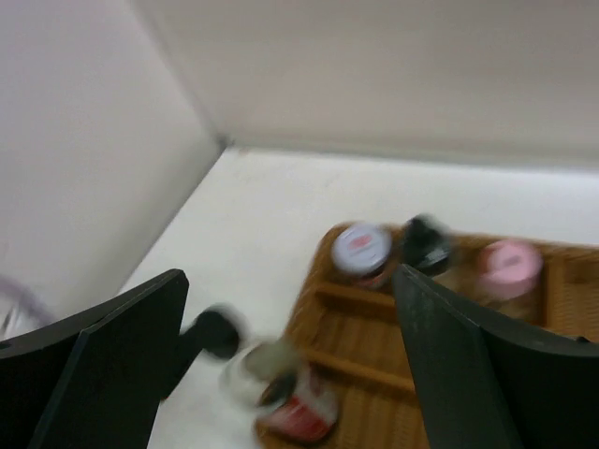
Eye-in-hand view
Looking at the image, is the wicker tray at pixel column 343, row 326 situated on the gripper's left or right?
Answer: Should be right.
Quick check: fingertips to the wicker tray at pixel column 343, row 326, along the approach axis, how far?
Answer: The wicker tray at pixel column 343, row 326 is 4.7 in ahead.
